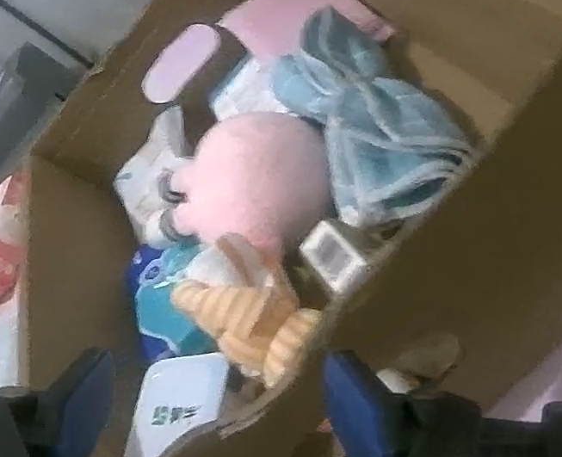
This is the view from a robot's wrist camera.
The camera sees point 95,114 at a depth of twenty inches.
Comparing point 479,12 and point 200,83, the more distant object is point 200,83.
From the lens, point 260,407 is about eight inches away.
